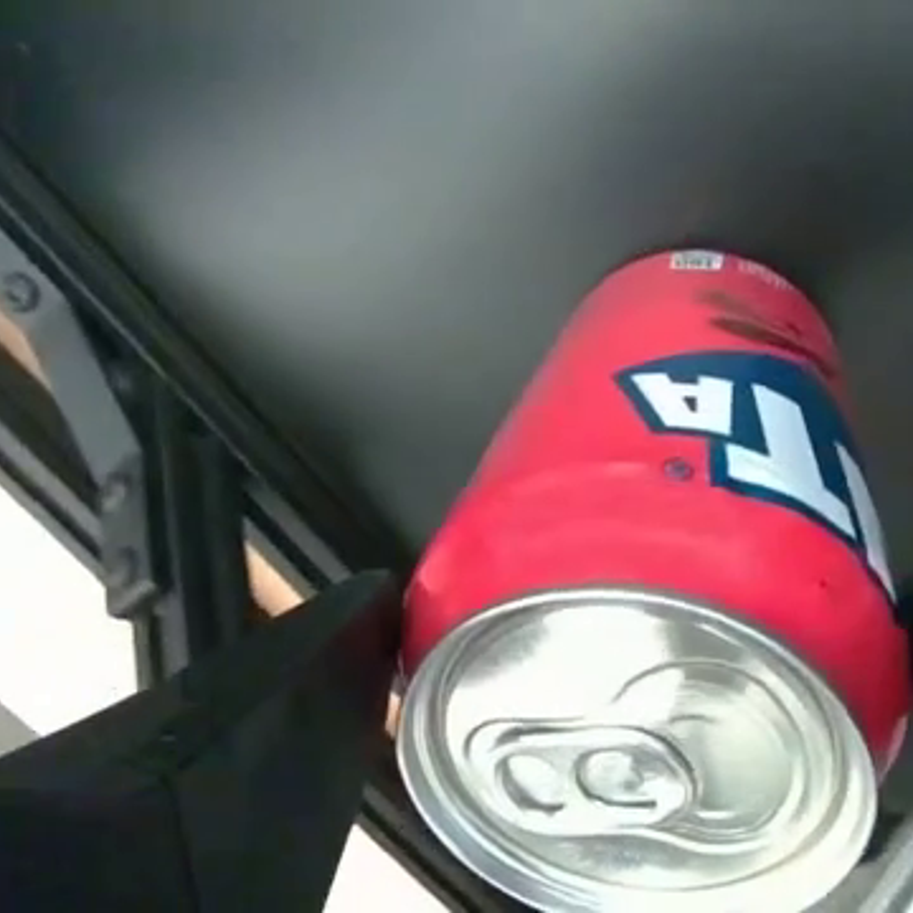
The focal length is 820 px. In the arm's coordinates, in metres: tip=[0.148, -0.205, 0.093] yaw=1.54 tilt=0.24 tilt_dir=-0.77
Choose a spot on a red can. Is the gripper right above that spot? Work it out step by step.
Red can: pixel (668, 559)
Spot straight below the gripper: (645, 607)
Offset right in the picture ≈ 0.002 m
Offset up in the picture ≈ 0.019 m
Picture right, in the arm's axes = (cos(yaw), sin(yaw)) = (cos(1.54), sin(1.54)) = (0.031, 1.000)
Picture up, in the arm's axes = (-sin(yaw), cos(yaw)) = (-1.000, 0.031)
Move = offset right × picture right + offset up × picture up = 0.002 × (0.031, 1.000) + 0.019 × (-1.000, 0.031) = (-0.019, 0.003) m
Target = tip + move = (0.148, -0.205) + (-0.019, 0.003) = (0.129, -0.202) m
Length of the move = √((-0.019)² + 0.003²) = 0.019 m
Lined up (within 0.02 m)? 0.019 < 0.02, so yes
